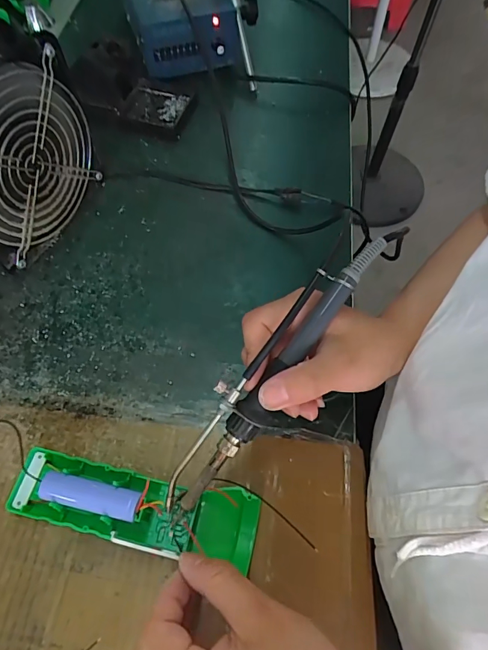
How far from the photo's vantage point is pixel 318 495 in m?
0.29

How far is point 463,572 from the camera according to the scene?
195 mm

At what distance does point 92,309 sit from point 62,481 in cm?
14.5

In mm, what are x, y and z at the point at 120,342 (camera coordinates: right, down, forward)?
(-103, 15, 343)

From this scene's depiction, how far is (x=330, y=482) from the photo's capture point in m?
0.29

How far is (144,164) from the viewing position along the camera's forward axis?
1.363 feet

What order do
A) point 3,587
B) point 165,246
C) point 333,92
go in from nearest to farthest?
point 3,587, point 165,246, point 333,92

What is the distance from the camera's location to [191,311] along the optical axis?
14.08 inches

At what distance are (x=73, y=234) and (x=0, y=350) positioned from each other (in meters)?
0.12

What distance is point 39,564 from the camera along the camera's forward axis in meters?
0.26

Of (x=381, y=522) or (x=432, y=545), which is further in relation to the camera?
(x=381, y=522)

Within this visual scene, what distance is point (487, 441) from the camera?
0.19 m

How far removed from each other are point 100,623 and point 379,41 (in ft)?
4.34

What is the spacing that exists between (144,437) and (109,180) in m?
0.25

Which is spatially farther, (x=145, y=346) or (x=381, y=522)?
(x=145, y=346)

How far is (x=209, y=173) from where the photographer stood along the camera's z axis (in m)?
0.41

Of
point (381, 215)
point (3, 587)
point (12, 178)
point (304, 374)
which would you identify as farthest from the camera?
point (381, 215)

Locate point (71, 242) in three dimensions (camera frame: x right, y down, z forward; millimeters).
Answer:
(-159, -76, 379)

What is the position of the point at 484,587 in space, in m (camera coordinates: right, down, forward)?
(0.107, 0.117, 0.184)

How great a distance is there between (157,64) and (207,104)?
0.208 feet

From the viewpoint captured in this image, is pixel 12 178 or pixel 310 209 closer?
pixel 12 178

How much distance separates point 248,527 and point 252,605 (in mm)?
60

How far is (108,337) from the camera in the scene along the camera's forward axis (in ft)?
1.13
